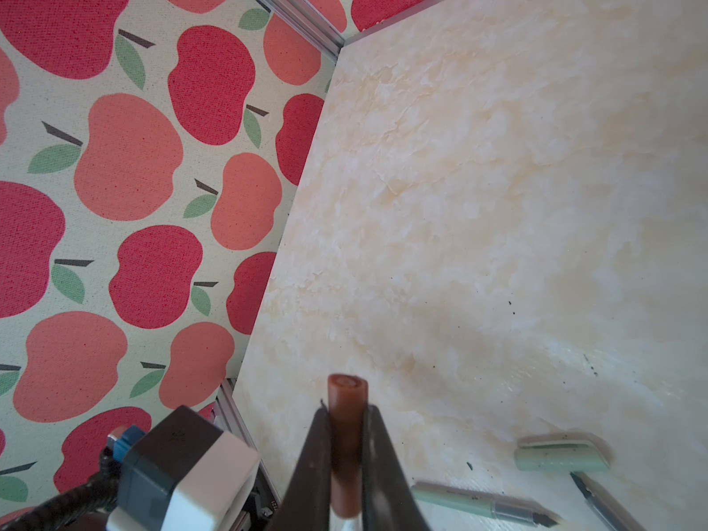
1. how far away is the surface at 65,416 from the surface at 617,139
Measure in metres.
0.827 m
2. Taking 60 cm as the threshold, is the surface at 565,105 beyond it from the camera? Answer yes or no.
no
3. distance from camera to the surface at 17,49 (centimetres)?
36.7 cm
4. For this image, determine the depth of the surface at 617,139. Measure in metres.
0.235 m
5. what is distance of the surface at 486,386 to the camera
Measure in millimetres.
273 mm
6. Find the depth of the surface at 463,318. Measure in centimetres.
29.8 cm
